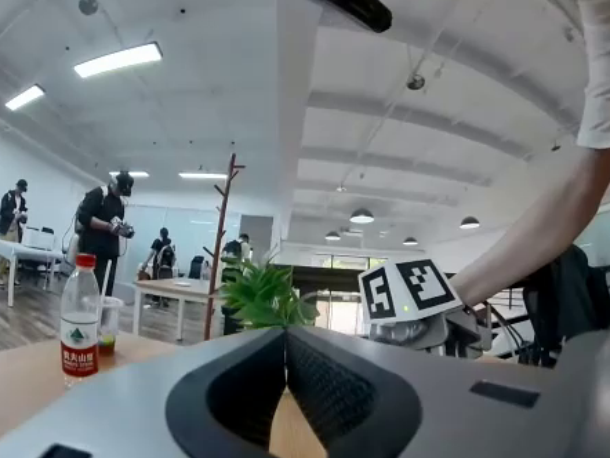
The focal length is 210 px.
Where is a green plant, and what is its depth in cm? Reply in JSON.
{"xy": [264, 293], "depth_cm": 40.1}
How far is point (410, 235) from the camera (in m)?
6.617
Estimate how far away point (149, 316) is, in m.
3.409
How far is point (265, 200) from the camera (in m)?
6.003
